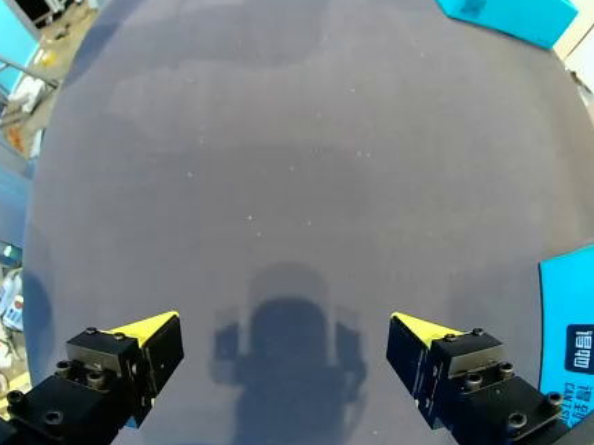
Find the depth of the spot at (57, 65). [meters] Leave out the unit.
1.282
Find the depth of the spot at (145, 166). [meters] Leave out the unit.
0.276
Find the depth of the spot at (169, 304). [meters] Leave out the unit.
0.245
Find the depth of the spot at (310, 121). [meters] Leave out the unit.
0.291
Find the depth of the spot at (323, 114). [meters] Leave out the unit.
0.293
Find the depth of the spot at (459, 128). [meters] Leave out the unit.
0.295
